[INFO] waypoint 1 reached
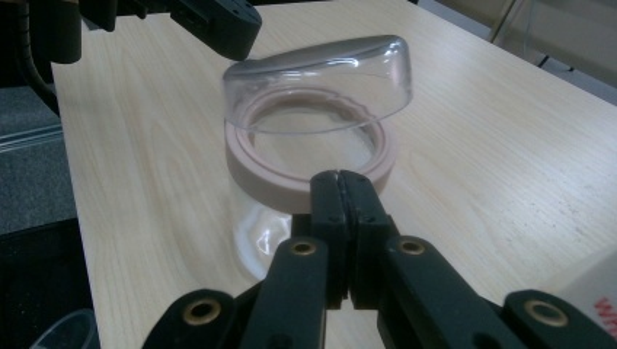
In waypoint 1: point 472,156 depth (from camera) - 299 millimetres
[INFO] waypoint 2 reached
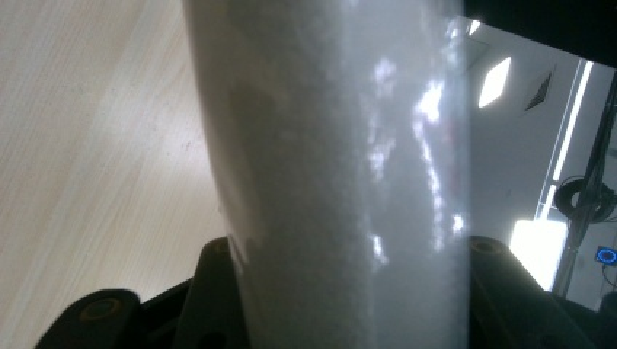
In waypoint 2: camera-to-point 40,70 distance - 160 millimetres
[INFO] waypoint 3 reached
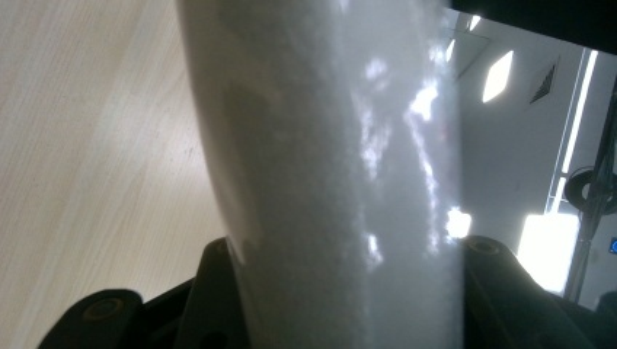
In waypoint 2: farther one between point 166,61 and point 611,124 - Point 611,124
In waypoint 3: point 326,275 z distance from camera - 61 millimetres
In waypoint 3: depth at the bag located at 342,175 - 60 millimetres
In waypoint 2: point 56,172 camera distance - 190 millimetres
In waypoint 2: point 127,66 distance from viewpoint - 220 millimetres
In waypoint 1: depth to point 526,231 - 241 millimetres
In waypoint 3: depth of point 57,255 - 205 millimetres
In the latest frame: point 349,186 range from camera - 60 millimetres
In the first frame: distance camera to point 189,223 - 211 millimetres
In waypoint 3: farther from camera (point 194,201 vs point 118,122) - Point 194,201
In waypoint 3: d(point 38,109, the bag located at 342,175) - 185 millimetres
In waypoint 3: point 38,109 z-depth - 165 millimetres
